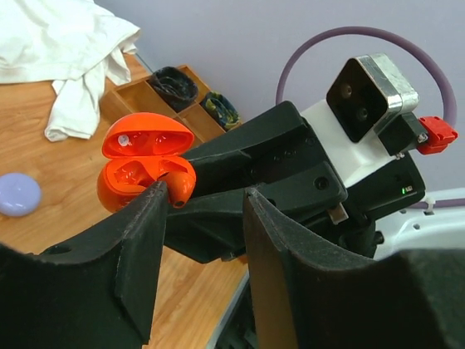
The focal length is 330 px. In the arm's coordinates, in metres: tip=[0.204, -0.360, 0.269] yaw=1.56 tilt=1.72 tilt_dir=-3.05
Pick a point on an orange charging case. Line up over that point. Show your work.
Orange charging case: at (144, 143)
Going straight down, the gripper lands: below the image
Error right in the image ≈ -0.030 m
Error up in the image ≈ 0.020 m
Image right, in the arm's axes = (cos(yaw), sin(yaw)) = (cos(1.56), sin(1.56)) = (0.011, 1.000)
Image up, in the arm's axes = (-sin(yaw), cos(yaw)) = (-1.000, 0.011)
Move = error right * image right + error up * image up = -0.030 * (0.011, 1.000) + 0.020 * (-1.000, 0.011) = (-0.020, -0.030) m
New position = tip + move = (0.204, -0.360) + (-0.020, -0.030) = (0.184, -0.390) m
Length of the move = sqrt((-0.020)^2 + (-0.030)^2) = 0.036 m
Lined up already (within 0.02 m)? 0.036 >= 0.02, so no
